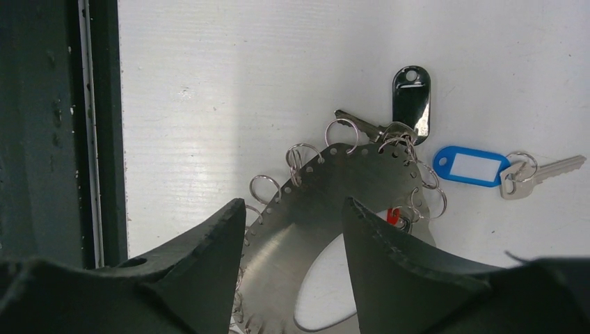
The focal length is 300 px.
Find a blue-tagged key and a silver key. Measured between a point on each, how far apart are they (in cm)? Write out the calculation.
Blue-tagged key: at (463, 165), depth ≈ 19.1 cm
Silver key: at (515, 191), depth ≈ 19.3 cm
Offset across the image ≈ 3.9 cm
Depth offset = 19.3 - 19.1 = 0.2 cm
Straight-line distance = sqrt(offset across the image^2 + depth offset^2) = sqrt(3.9^2 + 0.2^2) = 3.9 cm
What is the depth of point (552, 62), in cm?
17.9
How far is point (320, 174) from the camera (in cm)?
19.5
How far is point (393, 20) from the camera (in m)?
0.181
